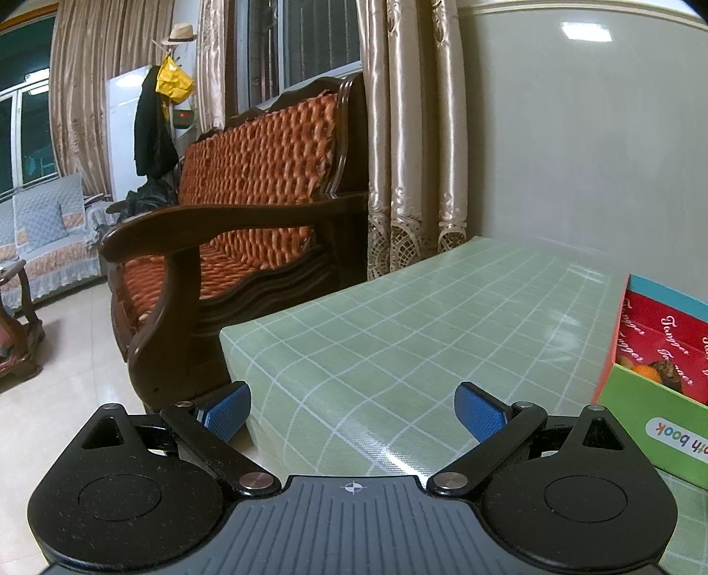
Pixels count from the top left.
* **depth of pixel x=515, y=203:** 59.8 cm
* **distance to pixel x=254, y=67 minus distance to pixel x=285, y=370:** 117.2 cm
* **pixel x=302, y=113 depth value:** 79.1 cm
